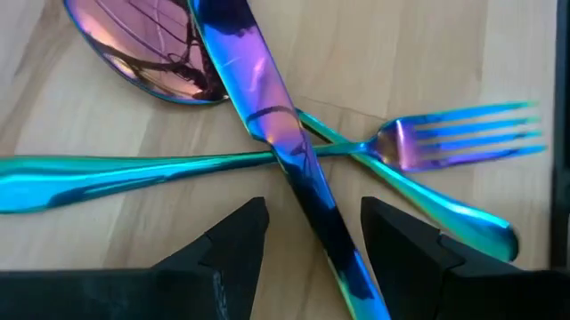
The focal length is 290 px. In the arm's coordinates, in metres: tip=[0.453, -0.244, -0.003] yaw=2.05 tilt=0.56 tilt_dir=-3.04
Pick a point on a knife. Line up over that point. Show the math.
Knife: pixel (294, 152)
Spot straight below the gripper: (314, 213)
Gap right in the image: about -0.011 m
Gap up in the image: about 0.020 m
Image right, in the arm's axes = (cos(yaw), sin(yaw)) = (cos(2.05), sin(2.05)) = (-0.461, 0.887)
Image up, in the arm's axes = (-sin(yaw), cos(yaw)) = (-0.887, -0.461)
Move = gap right * image right + gap up * image up = -0.011 * (-0.461, 0.887) + 0.020 * (-0.887, -0.461) = (-0.013, -0.019) m
New position = tip + move = (0.453, -0.244) + (-0.013, -0.019) = (0.440, -0.263) m
Length of the move = sqrt((-0.013)^2 + (-0.019)^2) = 0.023 m
Already lined up (within 0.02 m)? 0.023 >= 0.02, so no
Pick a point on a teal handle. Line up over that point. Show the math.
Teal handle: pixel (117, 173)
Spot straight below the gripper: (314, 213)
Gap right in the image: about -0.068 m
Gap up in the image: about 0.013 m
Image right, in the arm's axes = (cos(yaw), sin(yaw)) = (cos(2.05), sin(2.05)) = (-0.461, 0.887)
Image up, in the arm's axes = (-sin(yaw), cos(yaw)) = (-0.887, -0.461)
Move = gap right * image right + gap up * image up = -0.068 * (-0.461, 0.887) + 0.013 * (-0.887, -0.461) = (0.020, -0.066) m
New position = tip + move = (0.453, -0.244) + (0.020, -0.066) = (0.473, -0.310) m
Length of the move = sqrt(0.020^2 + (-0.066)^2) = 0.069 m
Already lined up (within 0.02 m)? 0.069 >= 0.02, so no
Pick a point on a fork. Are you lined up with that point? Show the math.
Fork: pixel (404, 147)
Spot straight below the gripper: (314, 213)
Gap right in the image: about 0.035 m
Gap up in the image: about 0.026 m
Image right, in the arm's axes = (cos(yaw), sin(yaw)) = (cos(2.05), sin(2.05)) = (-0.461, 0.887)
Image up, in the arm's axes = (-sin(yaw), cos(yaw)) = (-0.887, -0.461)
Move = gap right * image right + gap up * image up = 0.035 * (-0.461, 0.887) + 0.026 * (-0.887, -0.461) = (-0.039, 0.019) m
New position = tip + move = (0.453, -0.244) + (-0.039, 0.019) = (0.414, -0.225) m
Length of the move = sqrt((-0.039)^2 + 0.019^2) = 0.043 m
Lined up (within 0.02 m)? 0.043 >= 0.02, so no
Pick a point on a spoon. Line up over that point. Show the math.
Spoon: pixel (142, 53)
Spot straight below the gripper: (314, 213)
Gap right in the image: about -0.061 m
Gap up in the image: about 0.052 m
Image right, in the arm's axes = (cos(yaw), sin(yaw)) = (cos(2.05), sin(2.05)) = (-0.461, 0.887)
Image up, in the arm's axes = (-sin(yaw), cos(yaw)) = (-0.887, -0.461)
Move = gap right * image right + gap up * image up = -0.061 * (-0.461, 0.887) + 0.052 * (-0.887, -0.461) = (-0.018, -0.078) m
New position = tip + move = (0.453, -0.244) + (-0.018, -0.078) = (0.435, -0.322) m
Length of the move = sqrt((-0.018)^2 + (-0.078)^2) = 0.080 m
Already lined up (within 0.02 m)? 0.080 >= 0.02, so no
